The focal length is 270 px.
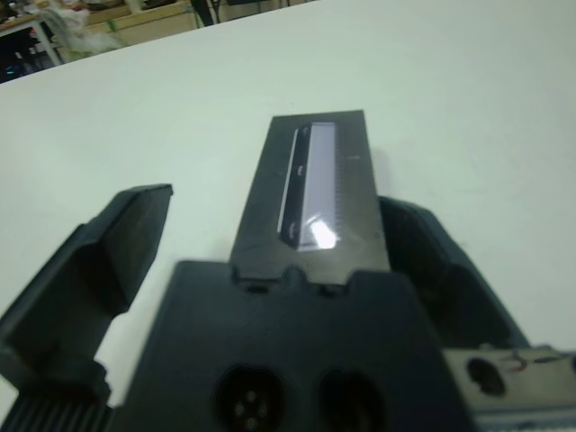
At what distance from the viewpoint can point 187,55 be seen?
15.06 inches

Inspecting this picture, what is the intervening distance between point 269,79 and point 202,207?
183mm

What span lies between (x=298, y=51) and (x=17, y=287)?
0.341 meters

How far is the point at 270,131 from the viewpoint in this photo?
154 mm

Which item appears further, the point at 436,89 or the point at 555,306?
the point at 436,89

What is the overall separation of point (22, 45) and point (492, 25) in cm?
383.8

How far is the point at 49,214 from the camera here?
0.174m

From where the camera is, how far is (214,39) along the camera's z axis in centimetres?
42.1

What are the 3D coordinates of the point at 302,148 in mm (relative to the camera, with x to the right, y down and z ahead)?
(16, -36, 139)

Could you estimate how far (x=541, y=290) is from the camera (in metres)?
0.096

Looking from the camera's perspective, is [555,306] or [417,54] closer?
[555,306]

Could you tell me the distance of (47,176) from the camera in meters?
0.208

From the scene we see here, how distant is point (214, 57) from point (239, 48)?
0.039 m

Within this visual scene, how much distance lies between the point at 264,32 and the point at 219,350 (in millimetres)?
469

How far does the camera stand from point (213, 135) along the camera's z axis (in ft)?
0.697

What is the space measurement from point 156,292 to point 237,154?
108 millimetres

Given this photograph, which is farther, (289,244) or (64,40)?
(64,40)

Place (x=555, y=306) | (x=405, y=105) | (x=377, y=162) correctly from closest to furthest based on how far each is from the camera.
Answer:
(x=555, y=306), (x=377, y=162), (x=405, y=105)

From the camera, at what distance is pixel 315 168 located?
0.411 ft

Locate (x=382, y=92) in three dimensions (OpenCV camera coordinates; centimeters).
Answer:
(9.1, -10.3, 21.8)

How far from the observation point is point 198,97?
0.269 metres

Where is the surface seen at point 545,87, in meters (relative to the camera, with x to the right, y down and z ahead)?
(0.202, -0.096, 0.188)

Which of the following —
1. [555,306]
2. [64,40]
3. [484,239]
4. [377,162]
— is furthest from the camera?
[64,40]
